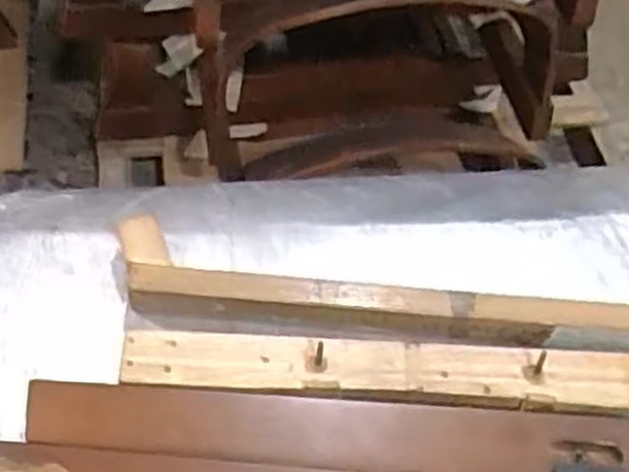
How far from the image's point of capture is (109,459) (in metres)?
0.53

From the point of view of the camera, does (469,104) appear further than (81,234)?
Yes

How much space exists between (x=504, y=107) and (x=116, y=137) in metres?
0.71

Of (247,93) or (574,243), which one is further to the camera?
(247,93)

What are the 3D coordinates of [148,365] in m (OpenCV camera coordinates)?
(-0.123, 0.096, 0.575)

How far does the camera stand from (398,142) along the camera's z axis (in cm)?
120.4

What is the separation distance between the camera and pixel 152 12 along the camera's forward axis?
46.82 inches

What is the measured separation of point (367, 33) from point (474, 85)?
0.24 m

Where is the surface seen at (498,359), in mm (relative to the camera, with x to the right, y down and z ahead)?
(135, 91, 606)

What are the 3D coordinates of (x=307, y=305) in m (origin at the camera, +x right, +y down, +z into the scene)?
(-0.006, 0.053, 0.604)

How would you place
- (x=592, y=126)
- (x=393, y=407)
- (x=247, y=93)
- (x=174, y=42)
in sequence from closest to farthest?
1. (x=393, y=407)
2. (x=174, y=42)
3. (x=247, y=93)
4. (x=592, y=126)

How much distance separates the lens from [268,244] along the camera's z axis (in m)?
0.69

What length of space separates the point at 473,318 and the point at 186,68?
81.3cm

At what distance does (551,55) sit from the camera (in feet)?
4.29

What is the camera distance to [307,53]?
1.32m

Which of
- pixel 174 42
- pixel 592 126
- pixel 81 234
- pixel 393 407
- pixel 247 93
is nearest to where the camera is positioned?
pixel 393 407

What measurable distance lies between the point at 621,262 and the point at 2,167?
1.11 meters

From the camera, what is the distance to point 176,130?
1406 millimetres

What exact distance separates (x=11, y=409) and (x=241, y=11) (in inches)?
31.19

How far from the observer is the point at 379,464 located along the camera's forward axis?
0.55 m

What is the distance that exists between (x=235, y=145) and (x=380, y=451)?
93.0 cm

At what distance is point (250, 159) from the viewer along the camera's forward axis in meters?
1.43
